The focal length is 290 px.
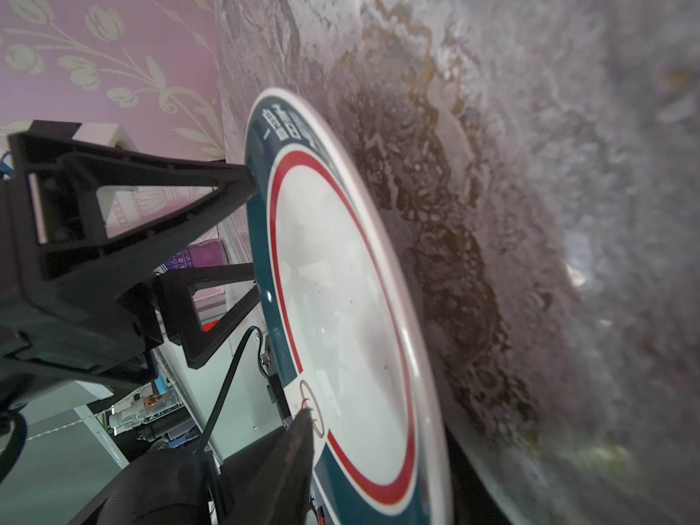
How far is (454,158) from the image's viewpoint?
6.8 cm

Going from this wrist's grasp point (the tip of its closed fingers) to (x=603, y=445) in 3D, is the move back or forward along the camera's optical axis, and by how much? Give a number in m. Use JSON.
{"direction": "back", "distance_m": 0.040}

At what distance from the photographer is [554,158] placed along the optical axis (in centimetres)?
5.1

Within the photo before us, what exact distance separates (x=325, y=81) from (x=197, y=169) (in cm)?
6.8

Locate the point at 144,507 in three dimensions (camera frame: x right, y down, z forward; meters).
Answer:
(-0.124, 0.139, 0.189)

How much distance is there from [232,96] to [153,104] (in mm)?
137

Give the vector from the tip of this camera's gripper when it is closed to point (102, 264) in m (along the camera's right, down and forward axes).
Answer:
(-0.085, -0.048, 0.006)

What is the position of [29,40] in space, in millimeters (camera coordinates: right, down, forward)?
(-235, -153, 226)

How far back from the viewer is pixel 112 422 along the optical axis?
1060 mm

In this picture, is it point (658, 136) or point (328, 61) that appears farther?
point (328, 61)

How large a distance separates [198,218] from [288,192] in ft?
0.13

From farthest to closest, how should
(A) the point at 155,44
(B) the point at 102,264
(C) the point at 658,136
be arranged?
(A) the point at 155,44, (B) the point at 102,264, (C) the point at 658,136

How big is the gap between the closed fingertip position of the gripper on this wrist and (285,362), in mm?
131

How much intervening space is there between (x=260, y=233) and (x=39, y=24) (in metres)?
0.22

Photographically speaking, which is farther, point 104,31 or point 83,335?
point 104,31

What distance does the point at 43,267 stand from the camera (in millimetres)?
94

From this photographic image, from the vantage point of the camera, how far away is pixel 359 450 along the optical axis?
5.40 inches

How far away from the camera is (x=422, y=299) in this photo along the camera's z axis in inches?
3.57

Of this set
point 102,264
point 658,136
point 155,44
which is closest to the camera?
point 658,136

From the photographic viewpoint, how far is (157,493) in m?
0.20

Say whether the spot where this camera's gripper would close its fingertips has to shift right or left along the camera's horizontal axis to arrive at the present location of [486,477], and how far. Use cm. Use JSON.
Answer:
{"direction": "right", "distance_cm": 3.7}

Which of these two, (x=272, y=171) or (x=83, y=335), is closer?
(x=83, y=335)

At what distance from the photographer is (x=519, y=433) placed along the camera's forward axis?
73mm

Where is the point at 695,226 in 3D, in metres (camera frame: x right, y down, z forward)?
(0.048, -0.005, 0.038)

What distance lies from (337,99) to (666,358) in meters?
0.10

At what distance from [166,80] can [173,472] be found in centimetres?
30.7

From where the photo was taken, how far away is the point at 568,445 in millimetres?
62
